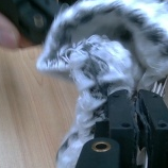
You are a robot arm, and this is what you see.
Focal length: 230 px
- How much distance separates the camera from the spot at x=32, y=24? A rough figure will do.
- Approximately 135 millimeters
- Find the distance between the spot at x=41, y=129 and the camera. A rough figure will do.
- Approximately 261 millimeters
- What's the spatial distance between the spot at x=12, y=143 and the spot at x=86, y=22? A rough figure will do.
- Approximately 173 millimeters
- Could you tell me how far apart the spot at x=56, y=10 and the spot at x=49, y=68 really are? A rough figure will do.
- Approximately 34 millimeters
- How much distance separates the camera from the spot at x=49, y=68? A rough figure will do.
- Approximately 137 millimeters
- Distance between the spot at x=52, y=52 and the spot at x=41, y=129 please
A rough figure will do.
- Approximately 146 millimeters
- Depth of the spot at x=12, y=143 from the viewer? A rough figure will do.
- Approximately 250 millimeters
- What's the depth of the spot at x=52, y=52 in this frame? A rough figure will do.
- Approximately 135 millimeters
